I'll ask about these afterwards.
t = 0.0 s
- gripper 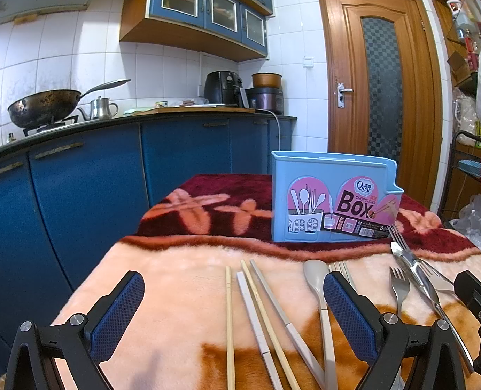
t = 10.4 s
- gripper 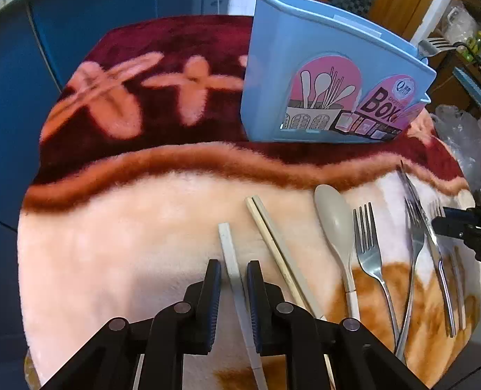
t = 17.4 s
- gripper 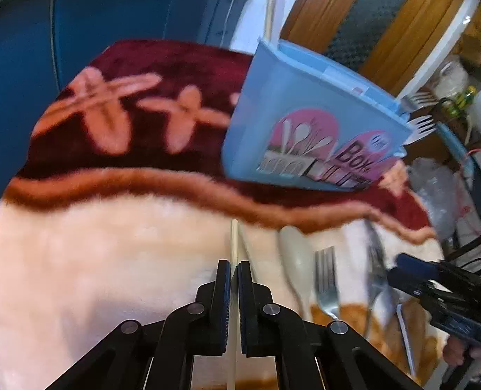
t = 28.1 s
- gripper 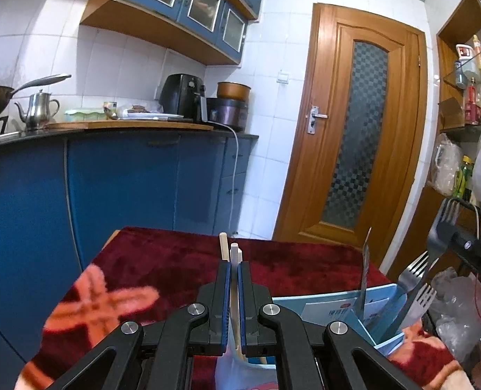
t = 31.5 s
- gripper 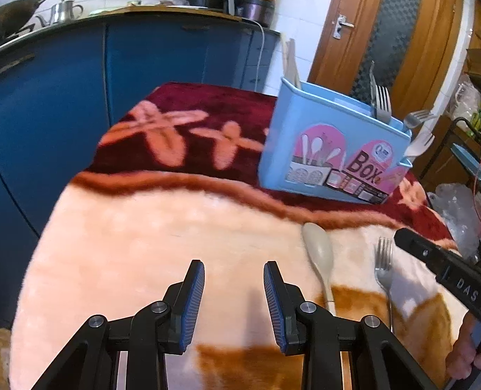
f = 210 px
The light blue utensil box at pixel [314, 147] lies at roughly 18.8 cm from the camera.
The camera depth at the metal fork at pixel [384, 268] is 17.2 cm.
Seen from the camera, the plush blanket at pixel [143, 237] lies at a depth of 15.1 cm.
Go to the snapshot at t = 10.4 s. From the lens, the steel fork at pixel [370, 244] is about 13.5 cm away.
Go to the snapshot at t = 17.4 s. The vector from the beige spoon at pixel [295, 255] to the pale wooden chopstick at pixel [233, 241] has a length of 4.6 cm.
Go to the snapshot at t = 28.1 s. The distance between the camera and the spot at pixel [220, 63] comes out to 140.2 cm.
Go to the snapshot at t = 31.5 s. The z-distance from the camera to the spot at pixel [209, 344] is 10.8 cm.
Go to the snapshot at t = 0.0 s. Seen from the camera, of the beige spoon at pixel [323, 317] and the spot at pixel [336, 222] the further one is the spot at pixel [336, 222].
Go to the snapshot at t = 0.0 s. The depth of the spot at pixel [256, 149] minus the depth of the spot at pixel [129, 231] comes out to 55.4 cm.
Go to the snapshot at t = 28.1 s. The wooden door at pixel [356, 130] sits 115.6 cm from the camera.
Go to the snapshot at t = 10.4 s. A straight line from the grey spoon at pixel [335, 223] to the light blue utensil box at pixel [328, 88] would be 9.0 cm long.
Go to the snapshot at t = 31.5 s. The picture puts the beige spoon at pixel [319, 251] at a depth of 16.7 cm.
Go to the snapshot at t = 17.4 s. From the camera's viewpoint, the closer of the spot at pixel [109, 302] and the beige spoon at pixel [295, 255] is the spot at pixel [109, 302].
